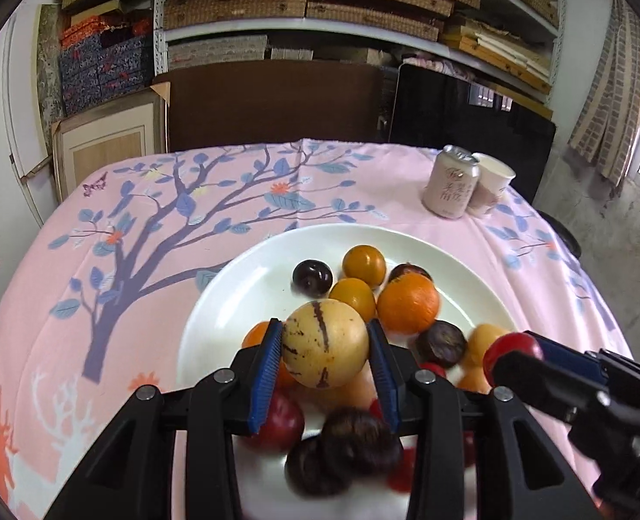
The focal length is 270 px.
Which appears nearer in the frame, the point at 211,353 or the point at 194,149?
the point at 211,353

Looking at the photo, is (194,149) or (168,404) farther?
(194,149)

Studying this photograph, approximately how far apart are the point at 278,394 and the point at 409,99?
1023mm

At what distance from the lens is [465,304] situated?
21.6 centimetres

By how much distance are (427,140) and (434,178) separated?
753 millimetres

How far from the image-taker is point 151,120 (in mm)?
757

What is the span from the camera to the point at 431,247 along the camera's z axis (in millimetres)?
242

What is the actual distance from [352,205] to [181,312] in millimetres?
234

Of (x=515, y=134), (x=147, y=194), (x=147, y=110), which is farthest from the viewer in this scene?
(x=515, y=134)

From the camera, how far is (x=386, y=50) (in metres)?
0.868

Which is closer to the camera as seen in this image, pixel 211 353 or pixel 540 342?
pixel 540 342

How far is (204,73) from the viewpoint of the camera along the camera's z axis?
0.740m

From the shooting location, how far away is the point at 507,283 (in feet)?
0.856

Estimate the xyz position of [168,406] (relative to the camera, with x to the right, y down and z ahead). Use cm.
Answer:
(-4.9, 4.7, 6.6)

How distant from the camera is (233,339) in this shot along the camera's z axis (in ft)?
0.586

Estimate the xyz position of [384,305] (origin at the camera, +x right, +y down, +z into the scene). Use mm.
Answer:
(44, 31, 179)

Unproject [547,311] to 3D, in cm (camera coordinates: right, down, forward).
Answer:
(26.8, 6.1, 22.4)

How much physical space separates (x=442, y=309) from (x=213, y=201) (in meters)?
0.289

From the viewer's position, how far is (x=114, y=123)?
28.11 inches

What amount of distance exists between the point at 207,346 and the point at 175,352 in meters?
0.043

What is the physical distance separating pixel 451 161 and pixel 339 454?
0.334m

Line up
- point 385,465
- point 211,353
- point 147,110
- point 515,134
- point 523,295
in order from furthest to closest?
point 515,134 > point 147,110 > point 523,295 > point 211,353 > point 385,465

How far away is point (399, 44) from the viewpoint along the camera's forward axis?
83.1 cm
